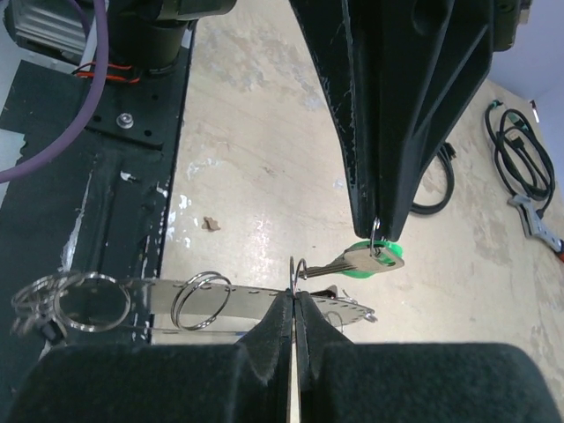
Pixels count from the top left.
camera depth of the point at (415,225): 46.8 cm
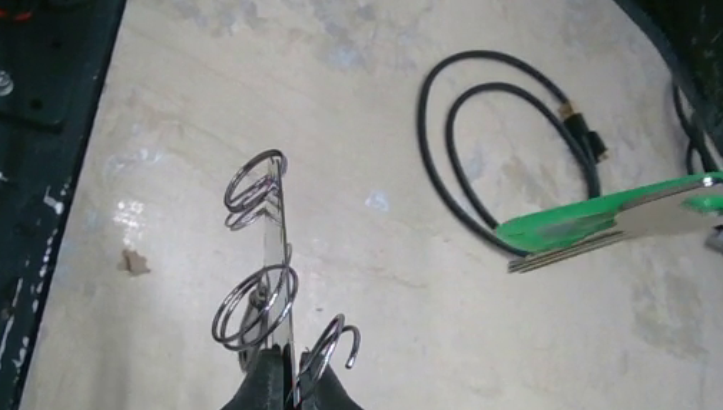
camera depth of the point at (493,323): 41.4 cm
